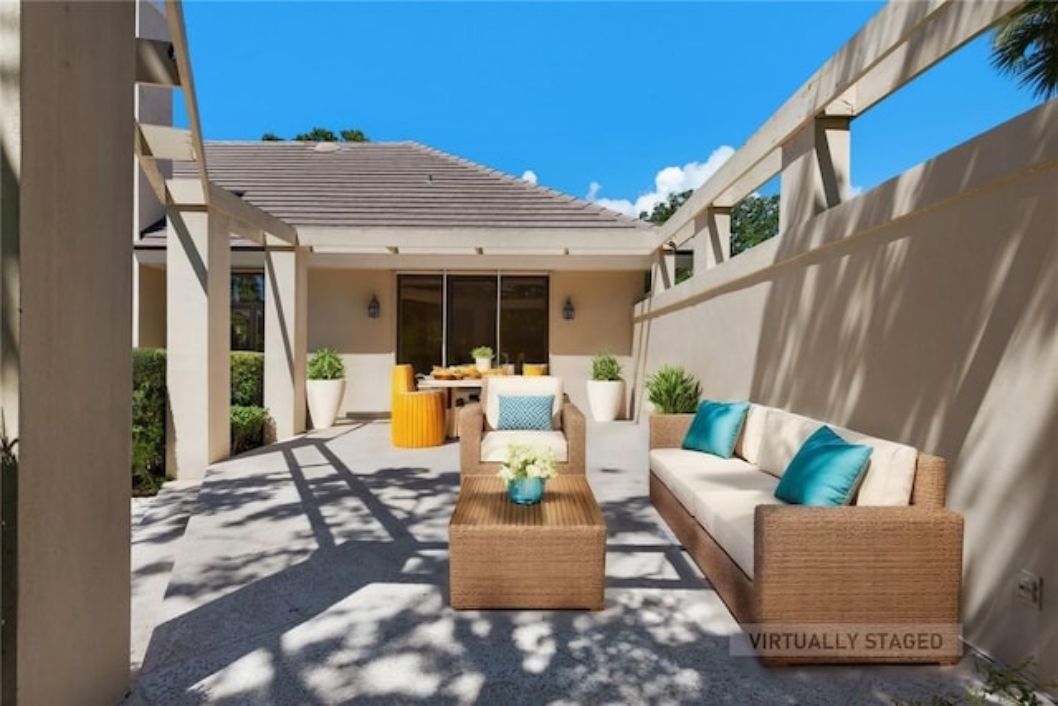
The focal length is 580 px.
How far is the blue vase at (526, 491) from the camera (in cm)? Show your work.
Edge pixels: (507, 490), (544, 490)
Real span ≈ 23.2 cm
Apparent span = 544 − 507 = 37 px
Depth = focal length × real span ÷ apparent span = 580 × 23.2 ÷ 37 = 363.7 cm
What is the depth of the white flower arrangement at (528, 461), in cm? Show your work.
Edge pixels: (501, 464), (557, 460)
Real span ≈ 34.7 cm
Apparent span = √((557 − 501)² + (464 − 460)²) = 56 px
Depth = focal length × real span ÷ apparent span = 580 × 34.7 ÷ 56 = 359.4 cm
